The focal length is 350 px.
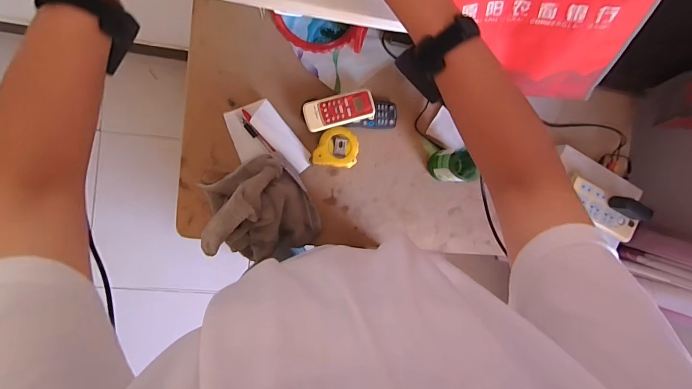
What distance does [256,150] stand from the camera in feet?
2.198

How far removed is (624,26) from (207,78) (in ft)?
2.120

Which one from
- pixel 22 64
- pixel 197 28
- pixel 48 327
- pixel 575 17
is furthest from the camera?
pixel 197 28

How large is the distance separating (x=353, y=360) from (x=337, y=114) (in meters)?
0.494

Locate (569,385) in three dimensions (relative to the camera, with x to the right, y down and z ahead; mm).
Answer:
(126, 108, 196)

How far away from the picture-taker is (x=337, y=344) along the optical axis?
248 mm

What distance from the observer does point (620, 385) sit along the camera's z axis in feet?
0.634

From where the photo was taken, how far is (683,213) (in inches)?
44.89

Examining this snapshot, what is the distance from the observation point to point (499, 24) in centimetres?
50.4

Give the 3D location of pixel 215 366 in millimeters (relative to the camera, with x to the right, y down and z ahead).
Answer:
(-85, 112, 225)

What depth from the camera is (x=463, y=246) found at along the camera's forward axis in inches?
29.20

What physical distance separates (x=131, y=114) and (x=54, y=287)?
1371 millimetres

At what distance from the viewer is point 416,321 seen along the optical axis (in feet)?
0.860

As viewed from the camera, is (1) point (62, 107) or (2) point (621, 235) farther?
(2) point (621, 235)

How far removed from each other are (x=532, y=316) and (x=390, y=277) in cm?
11.9

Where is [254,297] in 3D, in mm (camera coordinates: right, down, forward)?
(-81, 91, 307)

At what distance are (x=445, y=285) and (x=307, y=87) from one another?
1.635 feet

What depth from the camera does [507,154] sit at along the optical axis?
331 mm

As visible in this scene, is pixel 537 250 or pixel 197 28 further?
pixel 197 28

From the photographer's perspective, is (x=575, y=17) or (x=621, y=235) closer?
(x=575, y=17)

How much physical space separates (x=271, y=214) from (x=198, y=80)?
28.6 centimetres

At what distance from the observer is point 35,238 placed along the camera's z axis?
26.3 cm

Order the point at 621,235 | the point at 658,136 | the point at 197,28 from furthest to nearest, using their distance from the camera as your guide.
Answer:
1. the point at 658,136
2. the point at 621,235
3. the point at 197,28
